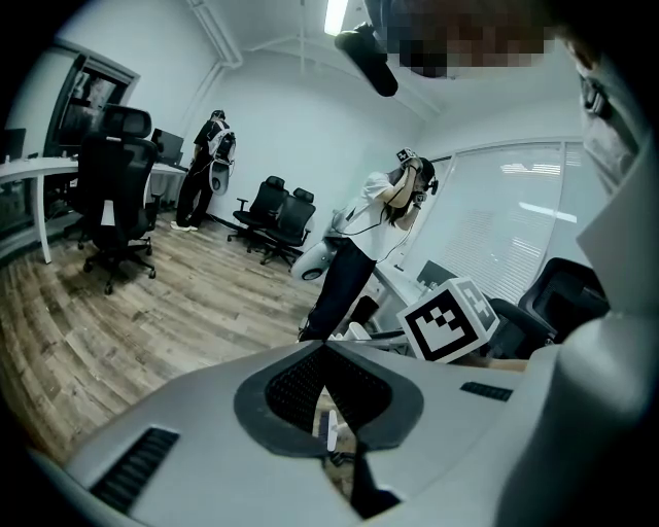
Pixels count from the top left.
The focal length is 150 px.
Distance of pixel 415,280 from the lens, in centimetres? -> 145.8 cm.
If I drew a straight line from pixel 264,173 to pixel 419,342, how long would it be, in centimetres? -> 287.1 cm.
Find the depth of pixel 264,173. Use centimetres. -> 226.0 cm.
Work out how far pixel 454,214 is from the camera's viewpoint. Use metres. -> 1.262 m.
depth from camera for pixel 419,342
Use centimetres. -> 12.5 cm.
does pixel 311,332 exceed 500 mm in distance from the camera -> Yep.
